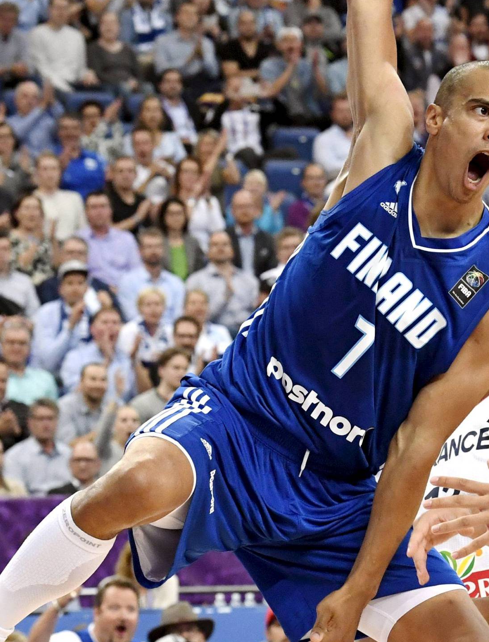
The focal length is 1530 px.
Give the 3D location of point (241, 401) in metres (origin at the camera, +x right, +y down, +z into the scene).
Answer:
(-0.01, 0.24, 4.51)

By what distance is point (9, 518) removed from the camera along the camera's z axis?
8.65 metres

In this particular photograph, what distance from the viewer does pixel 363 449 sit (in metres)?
4.49

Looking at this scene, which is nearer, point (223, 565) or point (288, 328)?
point (288, 328)

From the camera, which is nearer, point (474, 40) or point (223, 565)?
point (223, 565)

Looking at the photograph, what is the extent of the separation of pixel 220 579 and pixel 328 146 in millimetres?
5357

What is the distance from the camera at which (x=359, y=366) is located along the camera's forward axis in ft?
14.3

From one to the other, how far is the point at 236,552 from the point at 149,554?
32 centimetres

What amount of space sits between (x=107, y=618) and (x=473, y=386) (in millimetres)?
3706

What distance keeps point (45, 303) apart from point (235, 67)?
3.94 meters

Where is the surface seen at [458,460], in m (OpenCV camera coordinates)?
(0.73, 0.48, 5.23)

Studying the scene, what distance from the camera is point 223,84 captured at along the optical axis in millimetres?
13913

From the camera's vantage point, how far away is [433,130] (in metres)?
4.41

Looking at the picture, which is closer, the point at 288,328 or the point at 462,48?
the point at 288,328

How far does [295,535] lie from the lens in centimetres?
439

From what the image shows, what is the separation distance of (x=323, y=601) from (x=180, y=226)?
24.8 feet

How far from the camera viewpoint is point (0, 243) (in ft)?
35.3

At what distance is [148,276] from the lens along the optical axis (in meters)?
11.2

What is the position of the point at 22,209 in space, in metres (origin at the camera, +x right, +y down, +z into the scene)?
(-1.61, -0.81, 11.15)

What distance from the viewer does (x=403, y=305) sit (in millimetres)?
4361

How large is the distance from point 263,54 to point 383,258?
10.0m

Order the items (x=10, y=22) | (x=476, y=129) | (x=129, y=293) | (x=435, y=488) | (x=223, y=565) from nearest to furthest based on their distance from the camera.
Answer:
(x=476, y=129), (x=435, y=488), (x=223, y=565), (x=129, y=293), (x=10, y=22)

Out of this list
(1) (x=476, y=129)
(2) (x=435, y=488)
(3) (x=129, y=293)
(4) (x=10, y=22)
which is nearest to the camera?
(1) (x=476, y=129)
